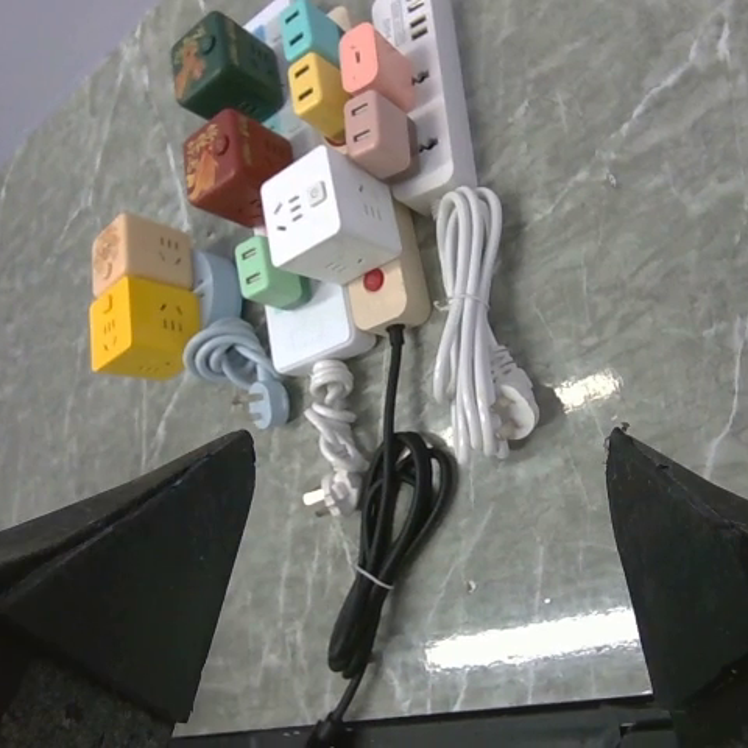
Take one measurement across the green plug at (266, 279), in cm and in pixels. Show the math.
Real size ~ 5.6 cm
Edge pixels: (235, 248), (295, 308)
Apparent size = sqrt((295 - 235)**2 + (308 - 248)**2) = 85 px
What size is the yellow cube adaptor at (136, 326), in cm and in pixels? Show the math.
Real size ~ 7.9 cm
Edge pixels: (89, 320), (193, 335)
Apparent size = sqrt((193 - 89)**2 + (335 - 320)**2) = 105 px
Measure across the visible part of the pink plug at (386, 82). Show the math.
Real size ~ 5.8 cm
Edge pixels: (340, 41), (412, 106)
Apparent size = sqrt((412 - 340)**2 + (106 - 41)**2) = 97 px
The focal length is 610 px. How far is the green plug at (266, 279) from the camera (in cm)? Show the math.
Distance = focal length * real size / apparent size = 610 * 5.6 / 85 = 40.2 cm
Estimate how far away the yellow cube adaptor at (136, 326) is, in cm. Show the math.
Distance = focal length * real size / apparent size = 610 * 7.9 / 105 = 45.9 cm
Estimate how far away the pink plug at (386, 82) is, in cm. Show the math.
Distance = focal length * real size / apparent size = 610 * 5.8 / 97 = 36.5 cm
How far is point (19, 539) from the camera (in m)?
0.083
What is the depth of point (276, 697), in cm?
46.5
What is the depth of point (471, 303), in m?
0.364
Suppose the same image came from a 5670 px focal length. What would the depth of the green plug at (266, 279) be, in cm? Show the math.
Distance = focal length * real size / apparent size = 5670 * 5.6 / 85 = 373.6 cm
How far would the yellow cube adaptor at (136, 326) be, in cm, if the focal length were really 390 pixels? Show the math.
Distance = focal length * real size / apparent size = 390 * 7.9 / 105 = 29.3 cm
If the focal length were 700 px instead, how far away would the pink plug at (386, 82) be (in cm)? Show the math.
Distance = focal length * real size / apparent size = 700 * 5.8 / 97 = 41.9 cm
